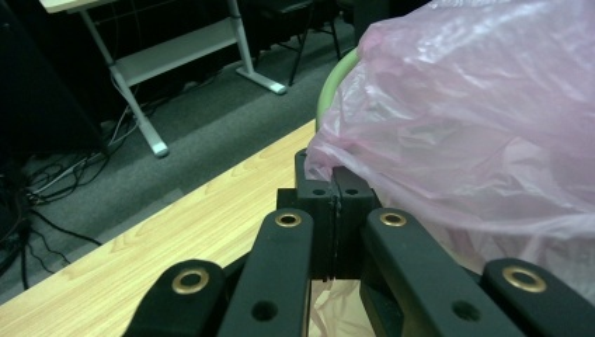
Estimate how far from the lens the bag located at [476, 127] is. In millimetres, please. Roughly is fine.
107 mm

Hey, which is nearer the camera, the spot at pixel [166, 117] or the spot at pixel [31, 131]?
the spot at pixel [31, 131]

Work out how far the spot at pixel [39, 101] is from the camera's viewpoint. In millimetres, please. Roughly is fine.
1267 mm

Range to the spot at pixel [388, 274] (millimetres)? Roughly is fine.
66 mm

